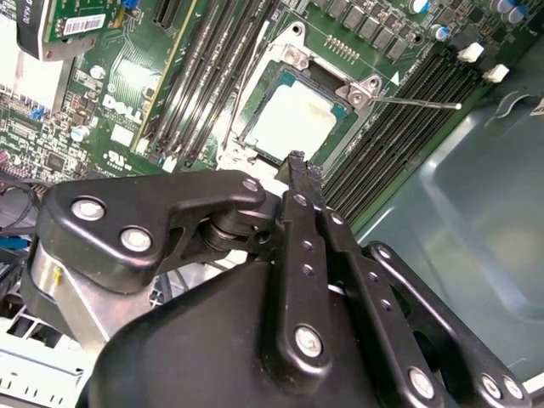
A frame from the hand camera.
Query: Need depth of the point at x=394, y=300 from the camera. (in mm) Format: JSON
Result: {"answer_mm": 89}
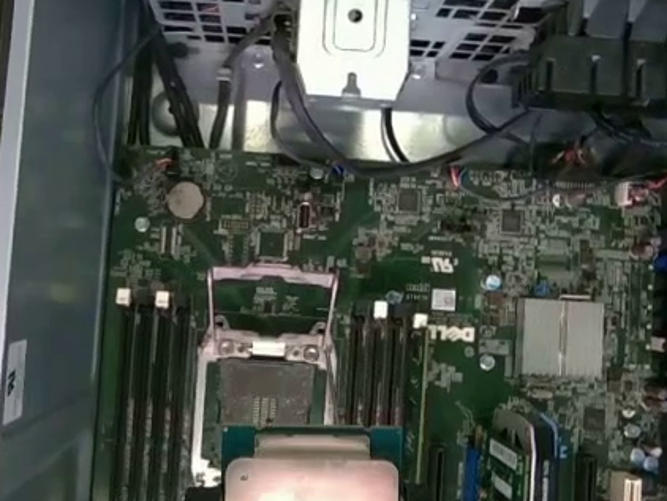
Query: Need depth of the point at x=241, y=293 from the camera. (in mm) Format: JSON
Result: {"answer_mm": 341}
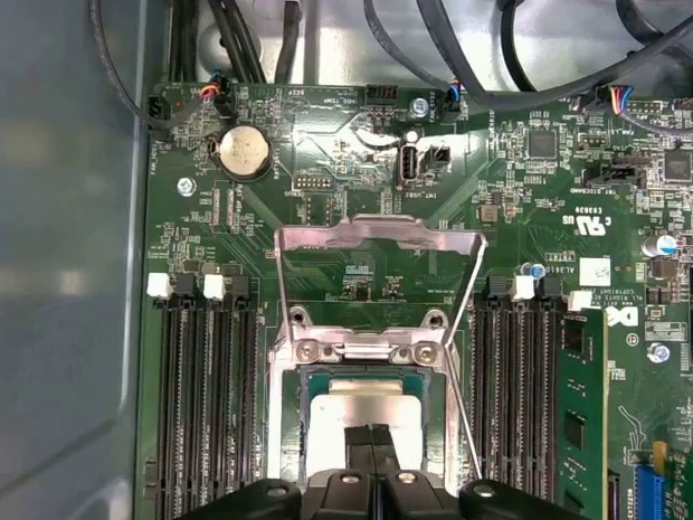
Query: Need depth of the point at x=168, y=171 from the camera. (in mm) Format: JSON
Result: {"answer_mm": 180}
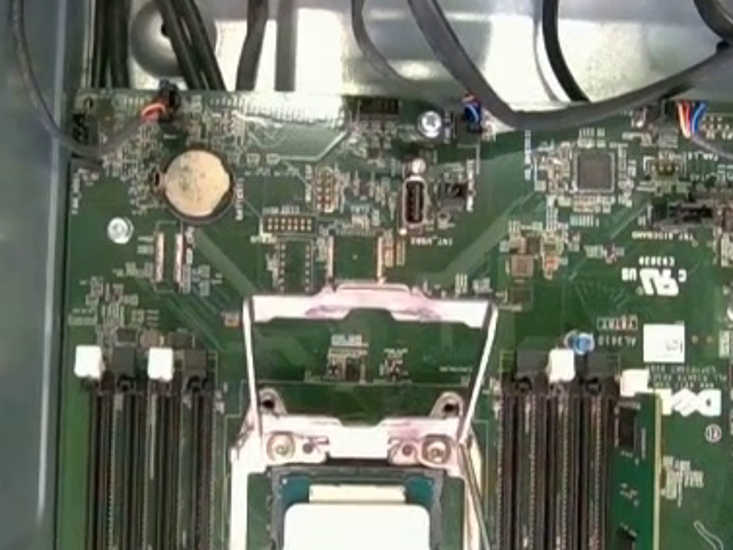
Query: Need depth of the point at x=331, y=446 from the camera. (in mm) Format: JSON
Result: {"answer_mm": 226}
